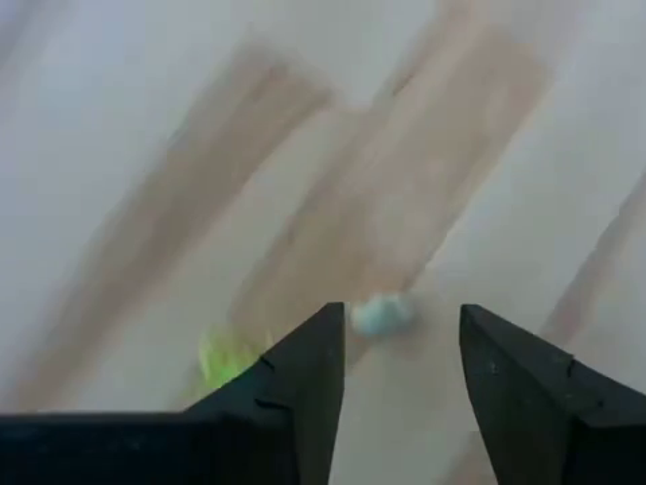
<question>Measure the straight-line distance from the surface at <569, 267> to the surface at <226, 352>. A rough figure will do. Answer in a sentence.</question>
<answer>The distance of the surface at <569, 267> from the surface at <226, 352> is about 11 centimetres.</answer>
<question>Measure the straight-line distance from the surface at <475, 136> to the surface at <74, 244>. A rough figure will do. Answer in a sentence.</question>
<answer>The distance of the surface at <475, 136> from the surface at <74, 244> is about 13 centimetres.</answer>
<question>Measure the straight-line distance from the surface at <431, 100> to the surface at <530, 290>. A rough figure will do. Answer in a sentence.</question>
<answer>The distance of the surface at <431, 100> from the surface at <530, 290> is about 7 centimetres.</answer>
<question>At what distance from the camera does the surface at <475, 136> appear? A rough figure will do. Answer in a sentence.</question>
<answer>The photo places the surface at <475, 136> at a depth of 13 centimetres.</answer>
